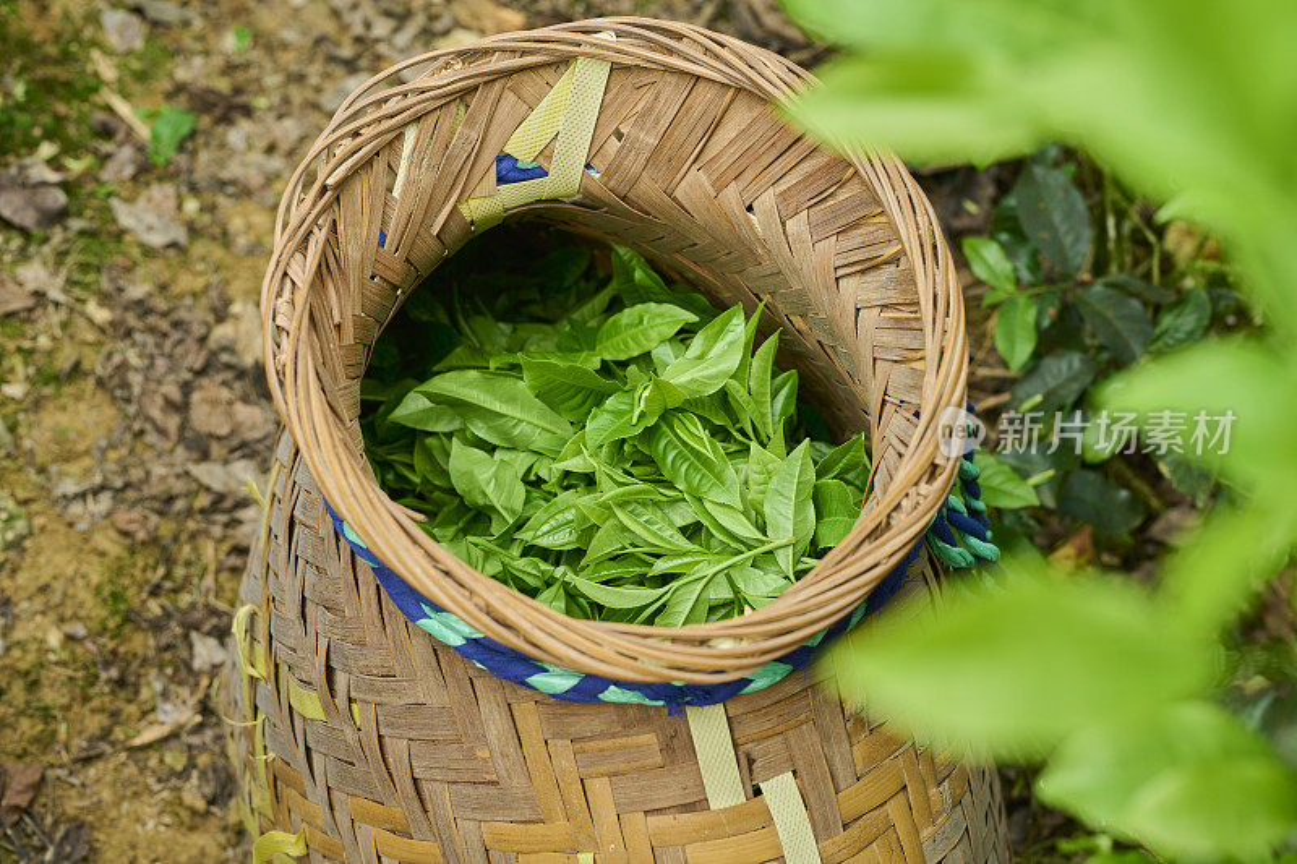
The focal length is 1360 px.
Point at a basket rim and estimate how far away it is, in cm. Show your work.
Location: (490, 597)
Edges: (305, 159), (889, 568)
Size in pixels = sqrt((889 - 305)**2 + (568 - 159)**2) = 713 px
Real size ~ 24.2 cm
Distance = focal length * real size / size in pixels = 1360 * 24.2 / 713 = 46.2 cm
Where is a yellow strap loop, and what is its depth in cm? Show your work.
Location: (539, 132)
Edges: (483, 229), (613, 36)
Size in pixels = sqrt((613 - 483)**2 + (229 - 36)**2) = 233 px
Real size ~ 9.6 cm
Distance = focal length * real size / size in pixels = 1360 * 9.6 / 233 = 56.0 cm
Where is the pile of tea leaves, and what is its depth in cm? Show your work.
Location: (605, 441)
Edges: (376, 354), (843, 534)
Size in pixels = sqrt((843 - 376)**2 + (534 - 354)**2) = 500 px
Real size ~ 21.6 cm
Distance = focal length * real size / size in pixels = 1360 * 21.6 / 500 = 58.8 cm
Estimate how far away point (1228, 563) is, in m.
0.249
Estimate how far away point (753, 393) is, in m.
0.593
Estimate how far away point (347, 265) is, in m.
0.521
